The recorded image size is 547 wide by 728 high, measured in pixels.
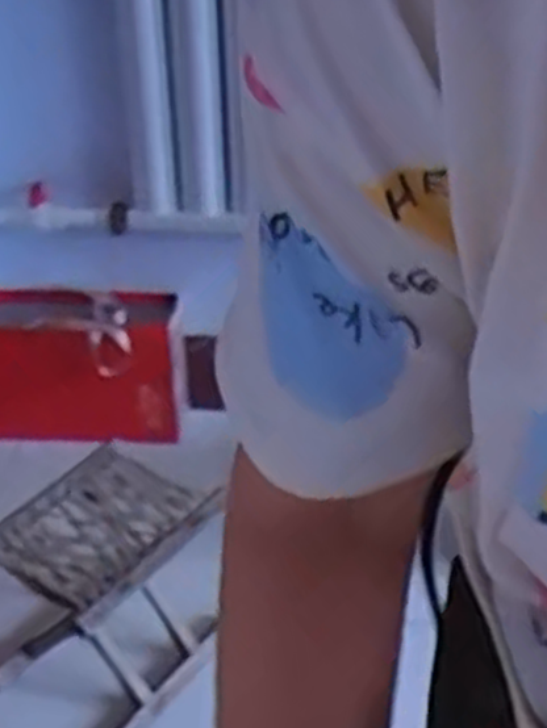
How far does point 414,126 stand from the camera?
24.0cm

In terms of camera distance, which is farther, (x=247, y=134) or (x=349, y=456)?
(x=247, y=134)

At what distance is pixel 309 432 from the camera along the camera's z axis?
0.342 meters

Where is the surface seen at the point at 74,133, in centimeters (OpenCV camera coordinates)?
(-32.8, -38.0, 169.5)

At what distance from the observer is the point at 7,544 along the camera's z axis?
135.1 cm

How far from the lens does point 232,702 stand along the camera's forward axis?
0.386m

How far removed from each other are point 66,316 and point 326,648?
1.547 meters

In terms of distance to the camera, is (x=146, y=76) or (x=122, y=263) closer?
(x=146, y=76)

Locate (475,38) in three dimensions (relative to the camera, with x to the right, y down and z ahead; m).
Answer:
(0.042, -0.068, 0.218)

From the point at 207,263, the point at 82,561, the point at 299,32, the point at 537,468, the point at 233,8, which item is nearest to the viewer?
the point at 299,32

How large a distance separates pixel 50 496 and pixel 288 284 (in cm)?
120.6

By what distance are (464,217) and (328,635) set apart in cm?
19.3

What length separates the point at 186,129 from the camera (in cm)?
164.8

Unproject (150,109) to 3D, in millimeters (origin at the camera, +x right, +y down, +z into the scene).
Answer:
(-196, -405, 1639)

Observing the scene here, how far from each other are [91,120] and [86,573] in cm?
74.7

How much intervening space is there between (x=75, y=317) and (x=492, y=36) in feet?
5.627

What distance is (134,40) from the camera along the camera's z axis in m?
1.585

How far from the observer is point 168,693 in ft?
4.728

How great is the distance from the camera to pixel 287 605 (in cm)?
39.2

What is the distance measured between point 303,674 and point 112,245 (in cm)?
147.1

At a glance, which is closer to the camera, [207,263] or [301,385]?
[301,385]

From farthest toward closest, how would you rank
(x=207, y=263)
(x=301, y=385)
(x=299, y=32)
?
(x=207, y=263) > (x=301, y=385) > (x=299, y=32)

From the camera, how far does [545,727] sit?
48.6 cm
